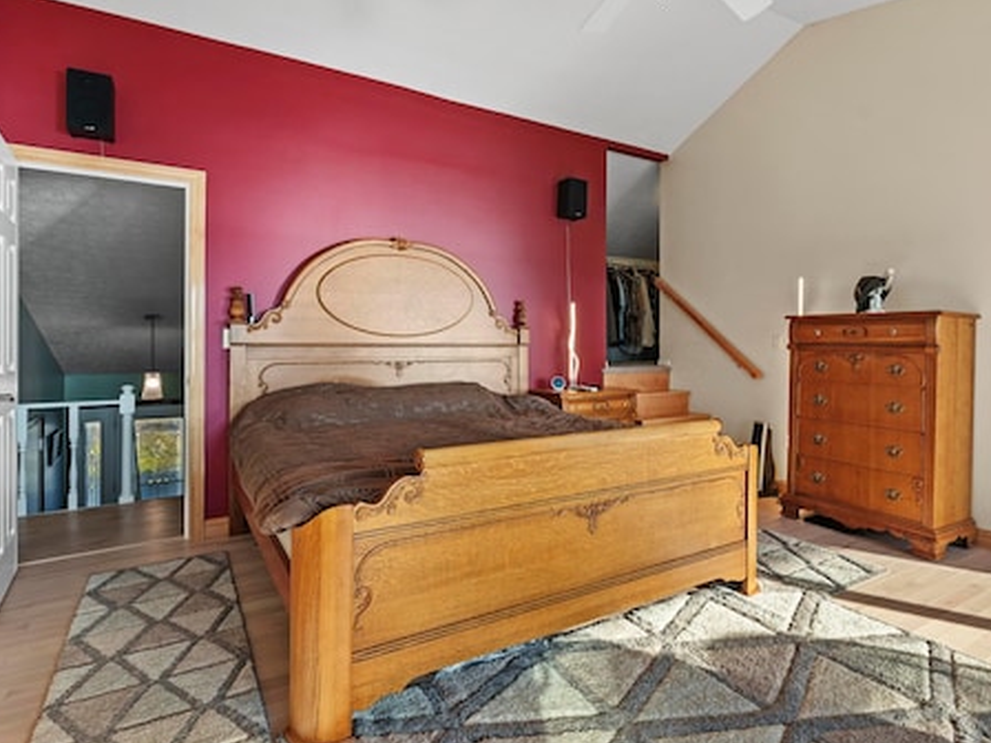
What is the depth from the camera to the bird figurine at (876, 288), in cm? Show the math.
Edges: (892, 269), (856, 312)
Actual size parallel to the image plane ≈ 32.6 cm
Size in pixels = √((892 − 856)² + (312 − 269)²) = 56 px
Focal length ≈ 650 px
Distance from the camera = focal length × actual size / size in pixels = 650 × 32.6 / 56 = 378.4 cm
